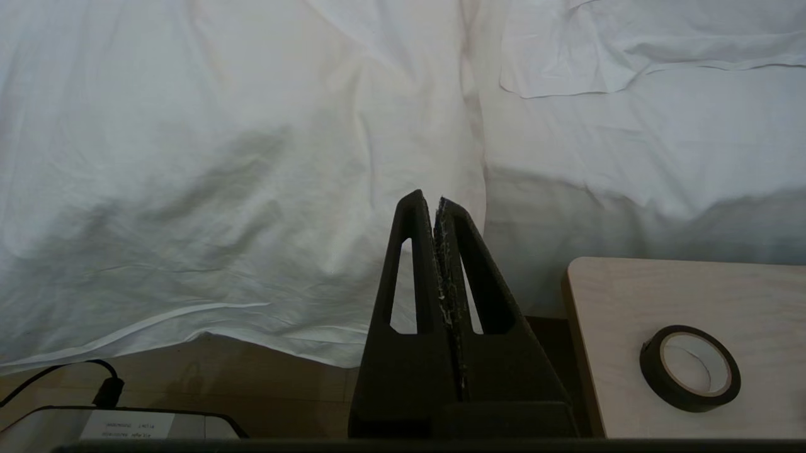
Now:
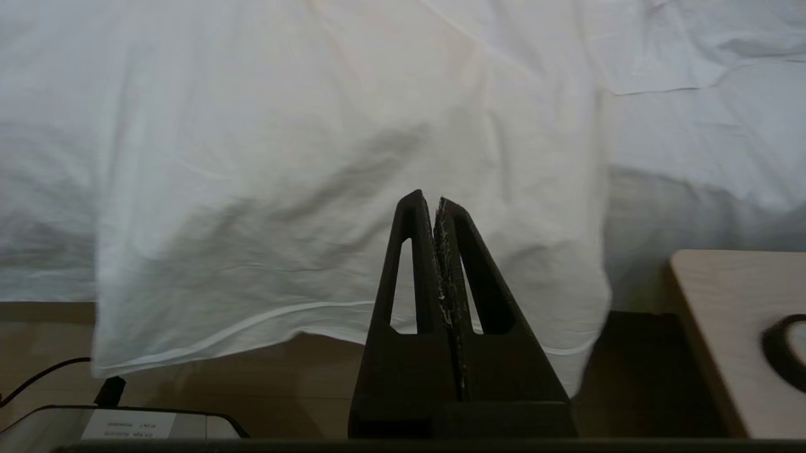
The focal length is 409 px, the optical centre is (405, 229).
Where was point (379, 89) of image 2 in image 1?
[246, 91]
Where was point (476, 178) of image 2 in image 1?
[345, 182]
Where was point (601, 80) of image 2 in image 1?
[510, 83]
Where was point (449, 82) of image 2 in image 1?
[318, 84]
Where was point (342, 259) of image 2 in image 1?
[226, 260]
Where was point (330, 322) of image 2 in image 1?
[229, 322]
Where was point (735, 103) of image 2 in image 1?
[641, 108]
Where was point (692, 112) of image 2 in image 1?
[597, 116]
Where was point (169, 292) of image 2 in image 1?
[49, 291]
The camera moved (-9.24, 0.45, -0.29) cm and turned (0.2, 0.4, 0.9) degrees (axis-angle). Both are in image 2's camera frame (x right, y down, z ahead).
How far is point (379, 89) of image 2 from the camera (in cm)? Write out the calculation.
Same point in image 1: (246, 91)
Lens distortion: small
Without the rotation = (246, 91) rotated by (-0.2, -0.4, -0.9) degrees = (241, 95)
Shift in x = 241 - 379 = -138 px
Pixels from centre = 241 - 405 = -164 px
Depth = (focal length * move right - pixels from centre * move ahead) / shift = (409 * (-9.24) - (-164) * (-0.29)) / (-138) = (-3779.16 - 47.56) / (-138) = -3826.72 / (-138) = 27.7 cm
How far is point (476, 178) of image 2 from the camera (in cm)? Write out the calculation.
Same point in image 1: (345, 182)
Lens distortion: small
Without the rotation = (345, 182) rotated by (-0.2, -0.4, -0.9) degrees = (341, 184)
Shift in x = 341 - 476 = -135 px
Pixels from centre = 341 - 405 = -64 px
Depth = (focal length * move right - pixels from centre * move ahead) / shift = (409 * (-9.24) - (-64) * (-0.29)) / (-135) = (-3779.16 - 18.56) / (-135) = -3797.72 / (-135) = 28.1 cm
